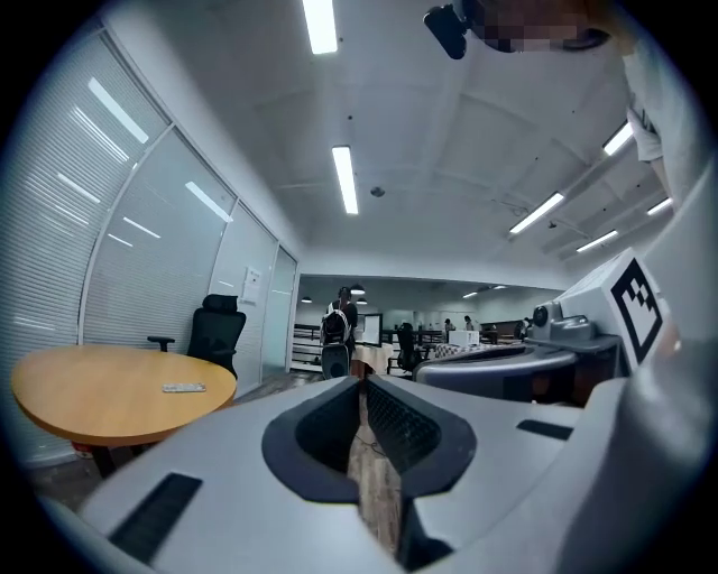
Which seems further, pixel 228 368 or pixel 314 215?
pixel 314 215

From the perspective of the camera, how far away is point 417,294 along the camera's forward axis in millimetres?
5182

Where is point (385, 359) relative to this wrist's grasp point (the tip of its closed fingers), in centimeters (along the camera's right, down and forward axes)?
(35.0, 94.6, 217.8)

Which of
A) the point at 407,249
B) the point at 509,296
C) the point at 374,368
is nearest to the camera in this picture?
the point at 374,368

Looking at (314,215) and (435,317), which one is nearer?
(314,215)

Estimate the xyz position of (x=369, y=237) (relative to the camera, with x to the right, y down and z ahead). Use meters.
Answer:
(0.213, -1.162, 3.674)

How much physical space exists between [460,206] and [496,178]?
3.102ft

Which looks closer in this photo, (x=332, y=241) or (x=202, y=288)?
(x=202, y=288)

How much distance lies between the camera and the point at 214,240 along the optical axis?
4.496 feet

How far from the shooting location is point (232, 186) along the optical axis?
4.757ft

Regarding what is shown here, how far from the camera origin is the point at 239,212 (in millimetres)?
1672

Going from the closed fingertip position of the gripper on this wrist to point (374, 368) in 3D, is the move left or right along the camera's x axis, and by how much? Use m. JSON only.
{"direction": "right", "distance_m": 0.181}

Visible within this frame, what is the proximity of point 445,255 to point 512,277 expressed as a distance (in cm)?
184.5

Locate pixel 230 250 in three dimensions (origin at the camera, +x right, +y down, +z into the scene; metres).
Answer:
(-1.455, -0.435, 1.609)

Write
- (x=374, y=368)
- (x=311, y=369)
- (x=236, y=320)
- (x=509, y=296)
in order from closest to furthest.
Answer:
(x=236, y=320) → (x=374, y=368) → (x=311, y=369) → (x=509, y=296)

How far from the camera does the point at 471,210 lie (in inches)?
123.75

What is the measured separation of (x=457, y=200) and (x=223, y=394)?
4.171 metres

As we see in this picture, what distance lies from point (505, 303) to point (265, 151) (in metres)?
7.499

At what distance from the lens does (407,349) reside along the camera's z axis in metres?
2.657

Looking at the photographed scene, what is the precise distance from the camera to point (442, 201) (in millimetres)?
3067

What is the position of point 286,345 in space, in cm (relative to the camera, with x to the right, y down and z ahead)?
(-141.8, 110.0, 303.3)

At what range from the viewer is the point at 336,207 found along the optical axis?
334.3 cm

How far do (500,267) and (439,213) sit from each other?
6.540ft

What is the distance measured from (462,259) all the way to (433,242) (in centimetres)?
77.1

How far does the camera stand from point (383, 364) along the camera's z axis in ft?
7.352

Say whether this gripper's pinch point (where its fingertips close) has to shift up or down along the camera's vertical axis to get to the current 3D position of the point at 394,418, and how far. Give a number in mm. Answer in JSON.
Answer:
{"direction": "down", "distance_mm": 20}

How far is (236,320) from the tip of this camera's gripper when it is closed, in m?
1.550
